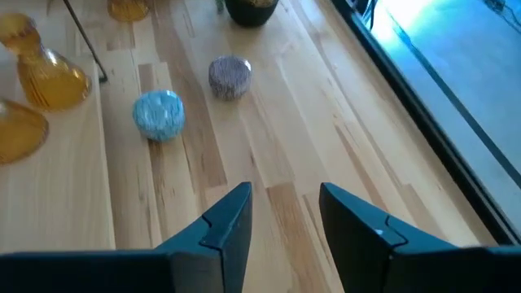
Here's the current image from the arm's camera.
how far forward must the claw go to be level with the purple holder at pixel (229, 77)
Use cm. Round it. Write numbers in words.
Twenty-nine centimetres.

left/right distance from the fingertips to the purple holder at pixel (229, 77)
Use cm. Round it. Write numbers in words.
Left: six centimetres.

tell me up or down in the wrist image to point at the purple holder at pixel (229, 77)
Up.

